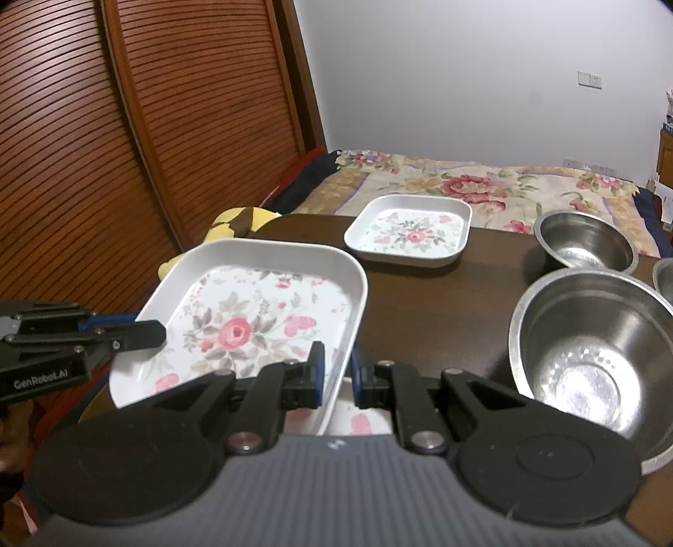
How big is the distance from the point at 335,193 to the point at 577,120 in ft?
5.395

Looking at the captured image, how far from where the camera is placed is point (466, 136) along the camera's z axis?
179.1 centimetres

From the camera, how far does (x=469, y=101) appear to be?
1629mm

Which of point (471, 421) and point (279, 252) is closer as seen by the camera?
point (471, 421)

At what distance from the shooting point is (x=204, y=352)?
0.169 meters

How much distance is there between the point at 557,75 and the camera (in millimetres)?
1215

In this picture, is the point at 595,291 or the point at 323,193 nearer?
the point at 595,291

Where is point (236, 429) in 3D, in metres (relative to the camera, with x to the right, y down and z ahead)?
(-0.022, 0.033, 0.059)

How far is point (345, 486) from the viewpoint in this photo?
46mm

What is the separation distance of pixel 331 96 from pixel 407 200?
79.83 inches

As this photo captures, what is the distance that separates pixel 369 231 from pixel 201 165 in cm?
70.5

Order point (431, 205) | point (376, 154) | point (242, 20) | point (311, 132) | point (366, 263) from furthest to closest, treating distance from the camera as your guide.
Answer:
point (376, 154) → point (311, 132) → point (242, 20) → point (431, 205) → point (366, 263)

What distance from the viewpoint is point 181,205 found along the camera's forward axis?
82.1 centimetres

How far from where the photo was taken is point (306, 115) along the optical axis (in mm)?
1220

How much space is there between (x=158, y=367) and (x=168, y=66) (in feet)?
2.954

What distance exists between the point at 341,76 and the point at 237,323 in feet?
7.413

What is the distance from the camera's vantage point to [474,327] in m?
0.258

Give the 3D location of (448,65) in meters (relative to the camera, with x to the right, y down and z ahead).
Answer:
(0.686, -1.330, 1.532)

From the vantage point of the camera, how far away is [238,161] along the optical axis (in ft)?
3.250

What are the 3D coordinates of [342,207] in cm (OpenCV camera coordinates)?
(1.0, -23.8, 104.4)

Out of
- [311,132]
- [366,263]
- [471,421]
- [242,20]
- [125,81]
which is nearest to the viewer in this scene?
[471,421]

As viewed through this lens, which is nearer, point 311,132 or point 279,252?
point 279,252

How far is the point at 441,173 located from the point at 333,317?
121.5 centimetres
